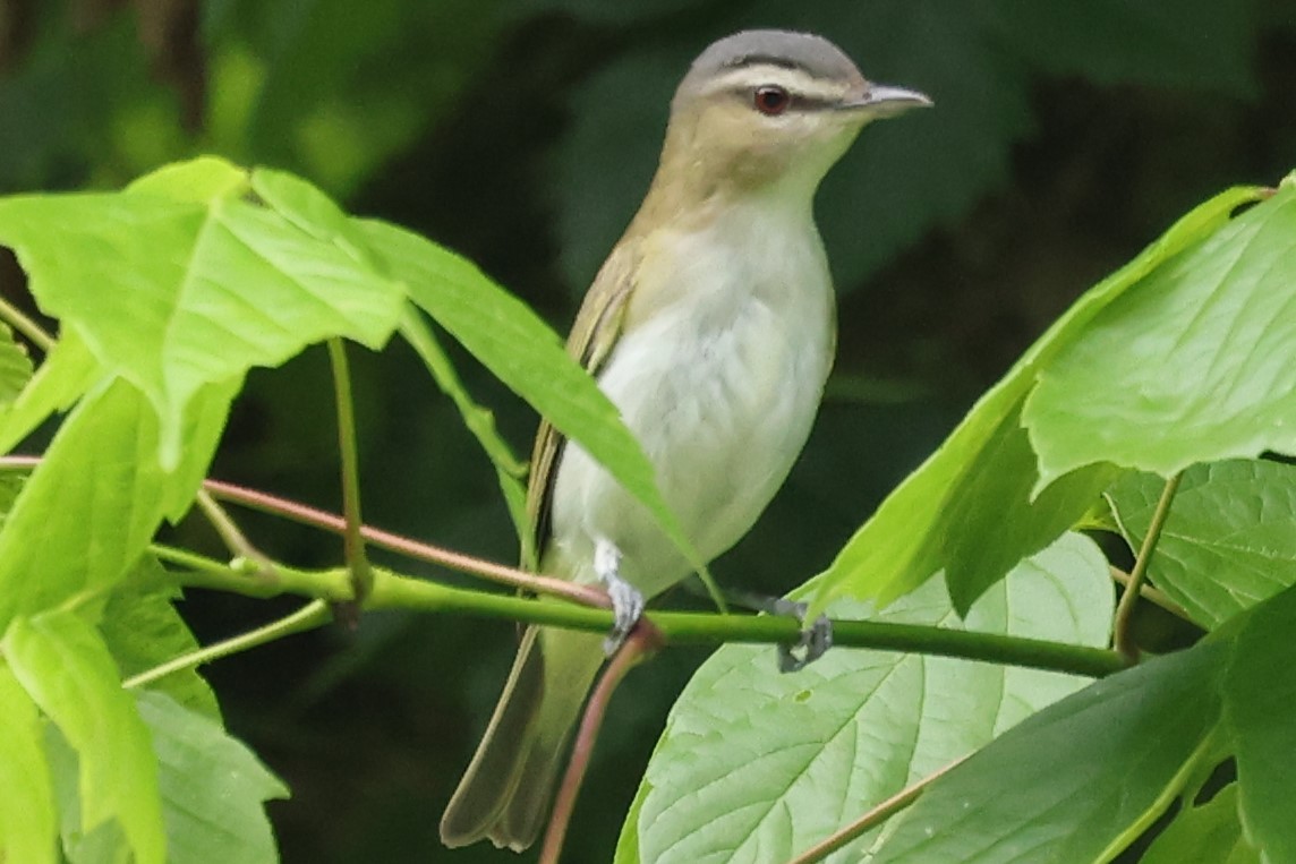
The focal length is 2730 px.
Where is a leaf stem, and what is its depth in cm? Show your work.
Pixel: (410, 546)
Edge pixels: (0, 458), (606, 602)
Size in the image = √((606 − 0)² + (602 − 458)²) = 623 px
Physical size ≈ 8.7 cm
Depth = focal length × physical size ÷ size in the image = 2730 × 8.7 ÷ 623 = 38.1 cm
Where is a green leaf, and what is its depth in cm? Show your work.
Pixel: (997, 465)
Edge pixels: (815, 613), (1234, 189)
Size in the image = √((1234 − 815)² + (613 − 189)²) = 596 px
Physical size ≈ 8.3 cm
Depth = focal length × physical size ÷ size in the image = 2730 × 8.3 ÷ 596 = 38.0 cm
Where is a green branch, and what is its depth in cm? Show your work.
Pixel: (667, 624)
Edge pixels: (162, 555), (1118, 664)
Size in the image = √((1118 − 162)² + (664 − 555)²) = 962 px
Physical size ≈ 13.6 cm
Depth = focal length × physical size ÷ size in the image = 2730 × 13.6 ÷ 962 = 38.6 cm
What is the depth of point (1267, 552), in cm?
42.4
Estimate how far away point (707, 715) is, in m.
0.428
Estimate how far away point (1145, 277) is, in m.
0.362
